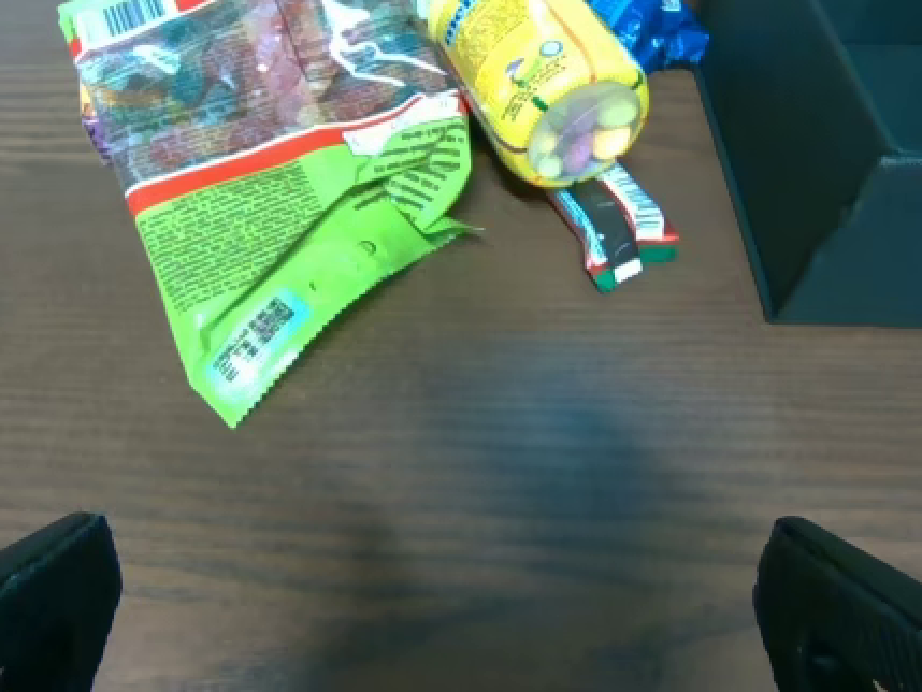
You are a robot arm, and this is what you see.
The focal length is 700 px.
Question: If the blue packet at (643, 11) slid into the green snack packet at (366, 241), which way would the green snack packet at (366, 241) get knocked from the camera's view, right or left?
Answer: left

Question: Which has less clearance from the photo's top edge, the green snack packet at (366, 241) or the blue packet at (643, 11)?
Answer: the blue packet

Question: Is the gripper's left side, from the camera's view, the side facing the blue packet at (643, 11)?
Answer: no

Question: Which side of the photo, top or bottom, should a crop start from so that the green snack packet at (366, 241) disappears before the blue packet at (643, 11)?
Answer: bottom

